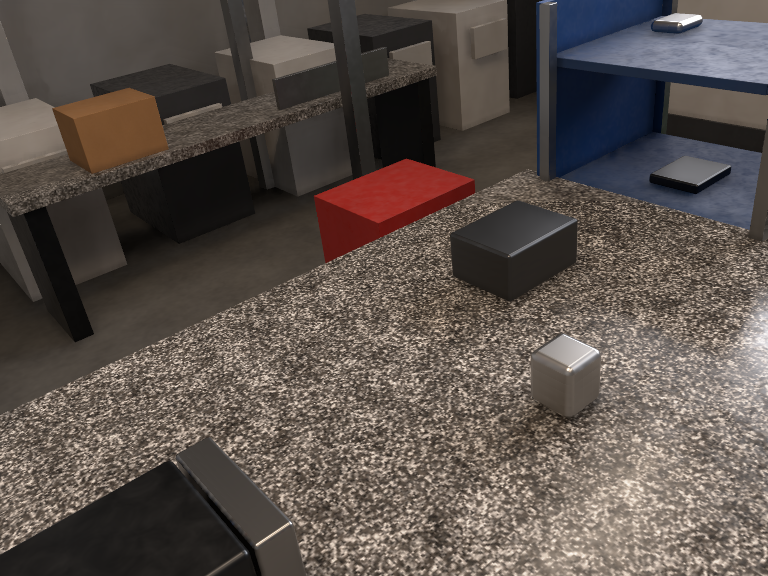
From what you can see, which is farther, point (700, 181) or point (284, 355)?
point (700, 181)

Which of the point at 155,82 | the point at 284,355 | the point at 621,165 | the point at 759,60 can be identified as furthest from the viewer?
the point at 155,82

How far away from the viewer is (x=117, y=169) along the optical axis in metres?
3.42

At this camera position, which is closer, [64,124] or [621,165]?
[621,165]

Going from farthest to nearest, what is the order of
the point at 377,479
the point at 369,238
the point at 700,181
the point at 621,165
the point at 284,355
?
the point at 369,238, the point at 621,165, the point at 700,181, the point at 284,355, the point at 377,479

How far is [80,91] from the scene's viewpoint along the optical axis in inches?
196.30

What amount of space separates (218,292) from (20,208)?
106.6 centimetres

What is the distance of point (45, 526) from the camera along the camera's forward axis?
1.36 metres

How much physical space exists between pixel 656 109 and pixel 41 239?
9.083 ft

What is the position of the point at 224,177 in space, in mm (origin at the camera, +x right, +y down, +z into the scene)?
(-1011, -700, 4520)

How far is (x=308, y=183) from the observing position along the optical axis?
494.7 centimetres

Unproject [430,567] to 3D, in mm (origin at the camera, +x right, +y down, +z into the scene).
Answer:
(77, 466, 1188)

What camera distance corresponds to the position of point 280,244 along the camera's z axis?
4305 mm

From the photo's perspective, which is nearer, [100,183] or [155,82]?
[100,183]

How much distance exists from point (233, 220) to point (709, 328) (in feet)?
11.51

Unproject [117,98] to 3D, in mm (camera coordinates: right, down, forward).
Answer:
(-1311, -932, 3509)

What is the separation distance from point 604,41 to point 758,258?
961 millimetres

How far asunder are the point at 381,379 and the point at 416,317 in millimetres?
265

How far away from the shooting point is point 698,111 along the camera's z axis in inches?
192.94

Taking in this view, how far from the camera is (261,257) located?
4183mm

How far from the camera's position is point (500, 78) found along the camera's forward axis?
581.5 cm

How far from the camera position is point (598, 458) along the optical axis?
4.451 ft

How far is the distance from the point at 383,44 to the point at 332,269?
327.5cm
